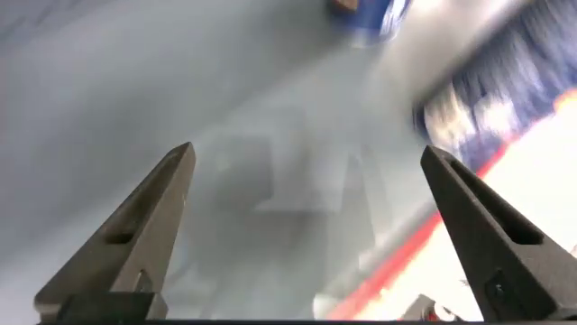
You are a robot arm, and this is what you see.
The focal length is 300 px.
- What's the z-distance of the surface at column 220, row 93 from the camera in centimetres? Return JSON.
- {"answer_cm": 21.4}
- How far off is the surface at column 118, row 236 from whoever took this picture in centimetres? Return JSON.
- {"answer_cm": 8.1}
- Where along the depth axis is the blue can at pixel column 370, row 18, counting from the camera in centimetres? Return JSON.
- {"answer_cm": 23.1}
